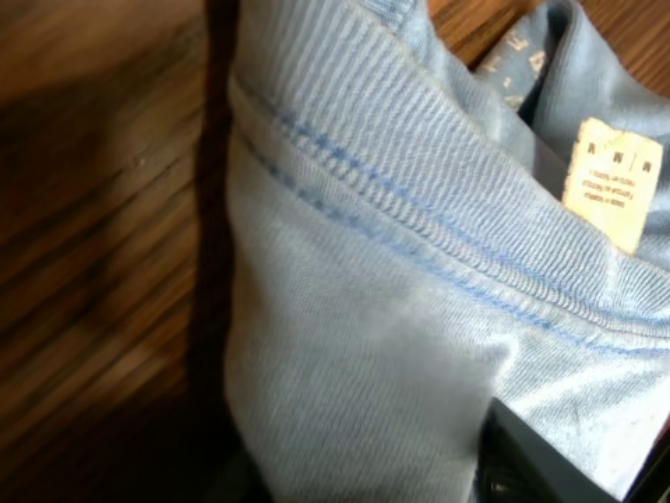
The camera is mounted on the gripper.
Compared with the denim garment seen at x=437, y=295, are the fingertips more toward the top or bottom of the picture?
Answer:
bottom
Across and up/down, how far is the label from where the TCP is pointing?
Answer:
right 0.049m and up 0.050m
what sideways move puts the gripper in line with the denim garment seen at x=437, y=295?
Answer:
right 0.010m
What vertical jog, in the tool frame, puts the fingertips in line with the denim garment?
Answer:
up 0.033m
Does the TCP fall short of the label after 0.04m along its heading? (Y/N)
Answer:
N
